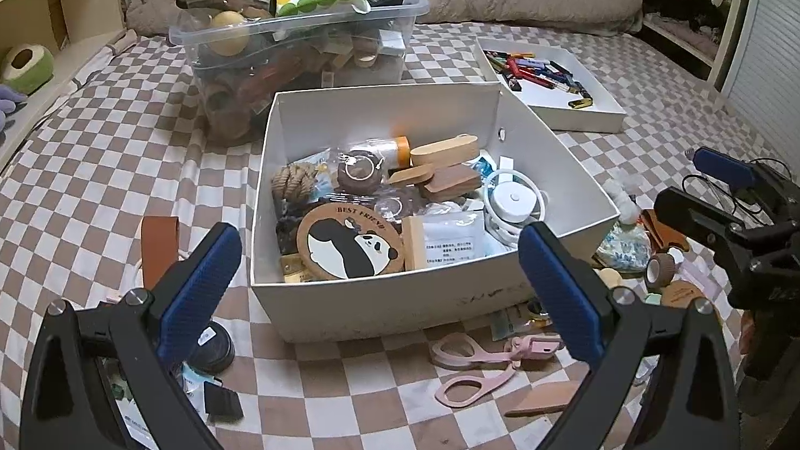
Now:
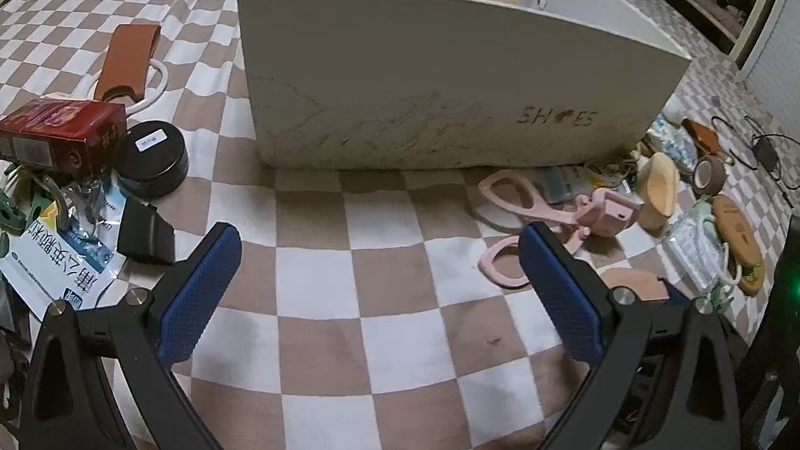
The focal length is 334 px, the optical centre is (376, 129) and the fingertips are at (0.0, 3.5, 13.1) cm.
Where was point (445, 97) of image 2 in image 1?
[401, 307]
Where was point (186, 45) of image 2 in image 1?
[202, 231]
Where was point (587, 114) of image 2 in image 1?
[518, 284]
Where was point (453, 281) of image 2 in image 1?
[417, 409]
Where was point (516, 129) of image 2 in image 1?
[458, 307]
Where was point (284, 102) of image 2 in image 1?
[293, 323]
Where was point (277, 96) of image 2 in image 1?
[288, 321]
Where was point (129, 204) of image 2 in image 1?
[207, 386]
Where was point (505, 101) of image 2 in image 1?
[445, 301]
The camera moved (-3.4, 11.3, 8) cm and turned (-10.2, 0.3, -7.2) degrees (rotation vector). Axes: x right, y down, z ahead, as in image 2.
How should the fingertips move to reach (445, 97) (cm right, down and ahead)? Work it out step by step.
Match in image 1: (401, 307)
Lens distortion: too large to triangulate
Estimated depth: about 17.0 cm
Right of the camera = (x - centre x) * depth / focal length = (445 - 376) * 17.0 / 334 = 3.5 cm
Down from the camera = (y - centre y) * depth / focal length = (97 - 129) * 17.0 / 334 = -1.6 cm
Offset = (right, down, depth) - fingertips = (3.5, -1.6, 17.0) - (0.0, 3.5, 13.1) = (3.5, -5.1, 3.9) cm
Between the fingers? no
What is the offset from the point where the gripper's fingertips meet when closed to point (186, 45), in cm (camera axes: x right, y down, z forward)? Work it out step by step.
Match in image 1: (202, 231)
Lens distortion: too large to triangulate
Estimated depth: about 27.4 cm
Right of the camera: about -18.2 cm
Down from the camera: about -8.1 cm
Offset = (right, down, depth) - fingertips = (-18.2, -8.1, 27.4) - (0.0, 3.5, 13.1) = (-18.2, -11.6, 14.3) cm
Between the fingers? no
